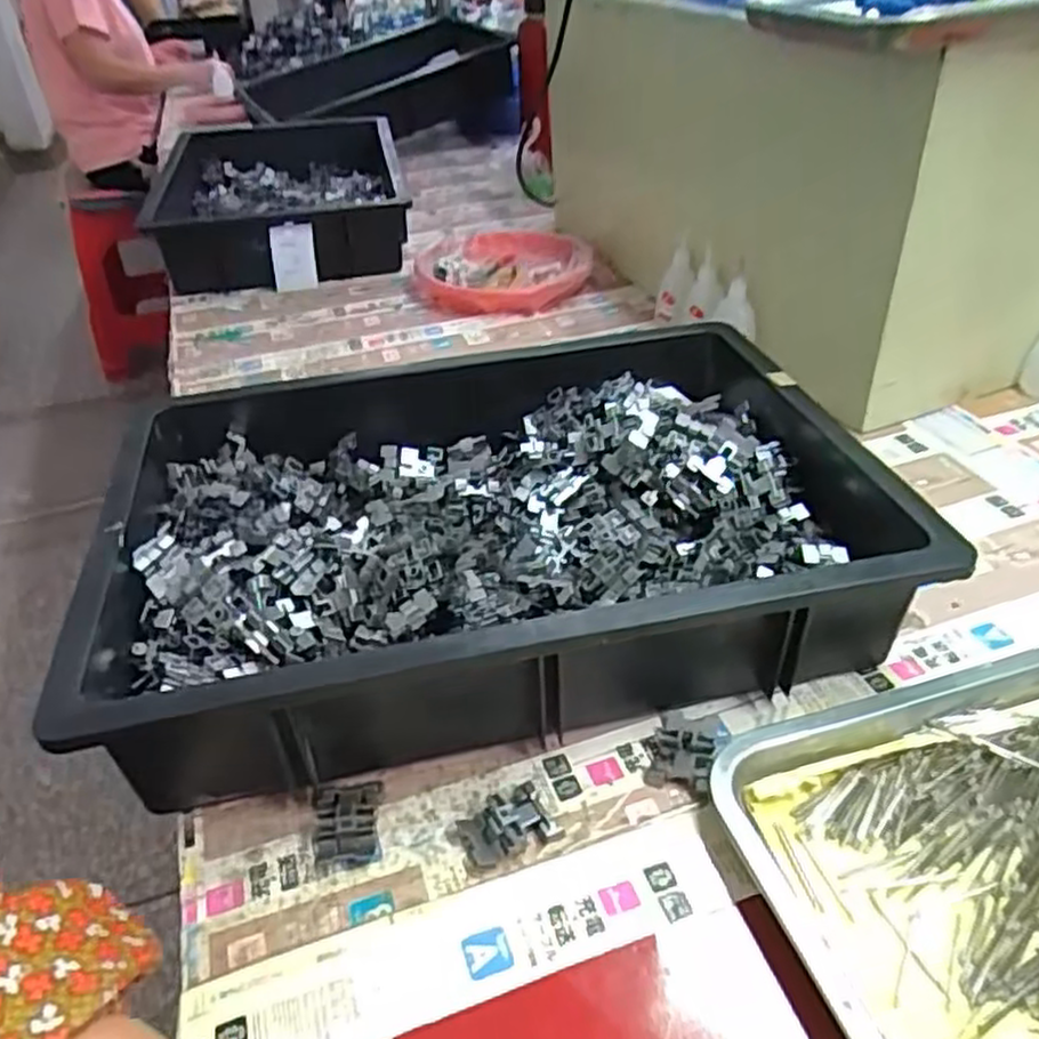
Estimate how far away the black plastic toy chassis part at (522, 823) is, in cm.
39.9
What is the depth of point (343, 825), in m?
0.399
